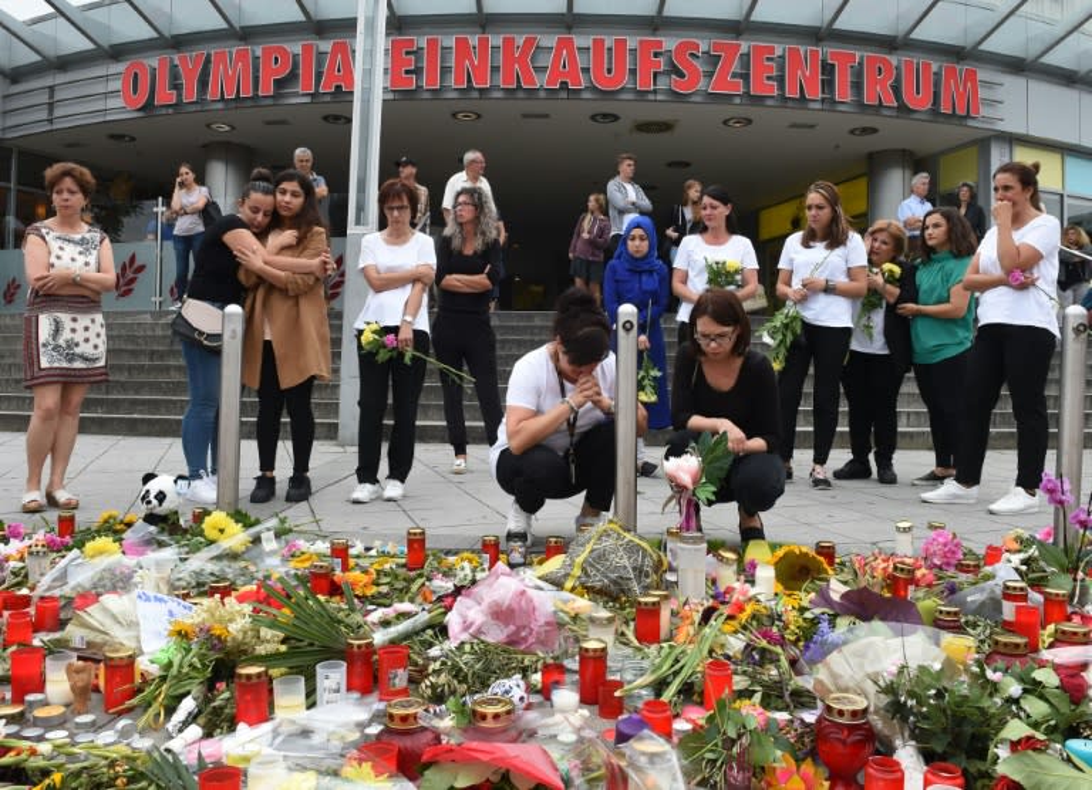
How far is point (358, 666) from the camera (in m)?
2.293
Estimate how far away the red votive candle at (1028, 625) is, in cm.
251.4
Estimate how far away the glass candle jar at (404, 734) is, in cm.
180.7
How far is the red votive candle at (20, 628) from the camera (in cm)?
262.9
